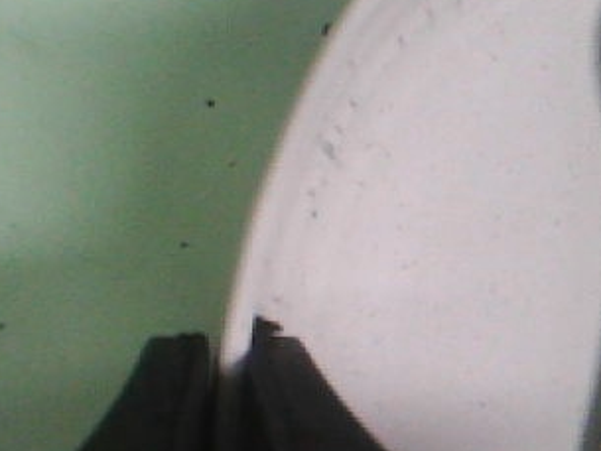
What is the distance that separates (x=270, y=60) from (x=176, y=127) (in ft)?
0.102

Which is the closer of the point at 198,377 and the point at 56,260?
the point at 198,377

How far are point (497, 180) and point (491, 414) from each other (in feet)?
0.135

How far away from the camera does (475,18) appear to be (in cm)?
16.6

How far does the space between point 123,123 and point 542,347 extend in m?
0.093

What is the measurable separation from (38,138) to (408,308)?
3.14 inches

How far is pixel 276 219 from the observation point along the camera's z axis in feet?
0.437

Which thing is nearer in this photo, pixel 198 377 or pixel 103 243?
pixel 198 377

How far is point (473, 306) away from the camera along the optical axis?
0.563 ft

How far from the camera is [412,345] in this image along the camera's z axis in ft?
0.535

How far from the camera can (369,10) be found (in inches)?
5.51

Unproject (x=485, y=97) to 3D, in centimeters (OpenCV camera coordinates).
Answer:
(3.2, -2.2, 17.0)

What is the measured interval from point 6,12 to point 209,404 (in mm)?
110

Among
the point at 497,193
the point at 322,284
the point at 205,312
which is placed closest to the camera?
the point at 322,284

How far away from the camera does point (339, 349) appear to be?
15.2 centimetres

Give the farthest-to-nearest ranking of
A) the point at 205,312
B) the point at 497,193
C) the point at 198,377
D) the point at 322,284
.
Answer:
the point at 205,312 > the point at 497,193 > the point at 322,284 > the point at 198,377

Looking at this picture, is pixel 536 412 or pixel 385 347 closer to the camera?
pixel 385 347

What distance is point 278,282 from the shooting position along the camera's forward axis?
14.3cm

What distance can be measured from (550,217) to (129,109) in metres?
0.086

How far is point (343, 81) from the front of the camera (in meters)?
0.147

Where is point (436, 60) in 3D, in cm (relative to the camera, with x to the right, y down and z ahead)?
(2.3, -2.8, 16.2)

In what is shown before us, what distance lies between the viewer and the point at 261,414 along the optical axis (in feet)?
0.332

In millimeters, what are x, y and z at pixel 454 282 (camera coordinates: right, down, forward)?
(26, 10, 169)
